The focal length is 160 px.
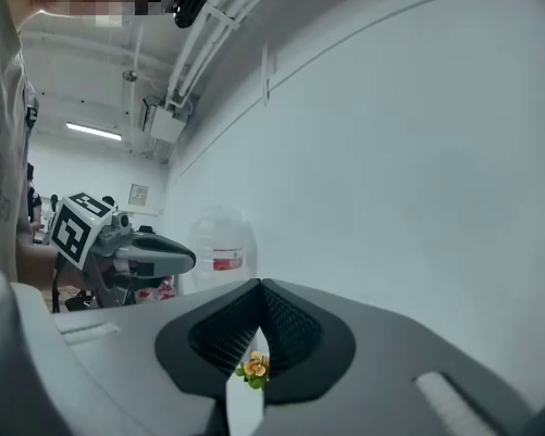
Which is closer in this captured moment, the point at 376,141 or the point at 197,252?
the point at 376,141

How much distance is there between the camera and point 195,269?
73.9cm

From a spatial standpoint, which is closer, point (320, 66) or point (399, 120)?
point (399, 120)

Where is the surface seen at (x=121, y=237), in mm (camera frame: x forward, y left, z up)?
(180, 209, -32)

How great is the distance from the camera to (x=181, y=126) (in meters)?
2.071

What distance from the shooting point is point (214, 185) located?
4.190 feet

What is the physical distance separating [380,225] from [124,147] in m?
4.795

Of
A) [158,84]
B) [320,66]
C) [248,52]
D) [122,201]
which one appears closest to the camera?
[320,66]

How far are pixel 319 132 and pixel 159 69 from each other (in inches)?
102.32

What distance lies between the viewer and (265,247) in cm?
77.8

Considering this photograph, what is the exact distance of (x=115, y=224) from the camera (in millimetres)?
178

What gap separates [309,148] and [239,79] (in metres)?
1.230

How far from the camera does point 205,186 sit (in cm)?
144.1

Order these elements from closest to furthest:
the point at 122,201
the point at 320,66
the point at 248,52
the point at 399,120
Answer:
1. the point at 399,120
2. the point at 320,66
3. the point at 248,52
4. the point at 122,201

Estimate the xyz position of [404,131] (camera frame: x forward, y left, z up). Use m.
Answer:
(0.368, -0.389, 0.244)

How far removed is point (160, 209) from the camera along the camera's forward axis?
366.1 cm

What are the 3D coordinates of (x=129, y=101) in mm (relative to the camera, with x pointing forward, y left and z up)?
(1877, 2504, 1984)

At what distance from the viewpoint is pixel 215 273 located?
722mm

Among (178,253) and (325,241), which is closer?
(178,253)

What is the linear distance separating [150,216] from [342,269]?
14.873 feet

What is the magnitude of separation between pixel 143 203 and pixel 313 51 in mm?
4530

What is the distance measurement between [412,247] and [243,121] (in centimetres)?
119.2

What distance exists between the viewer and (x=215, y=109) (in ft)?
5.002
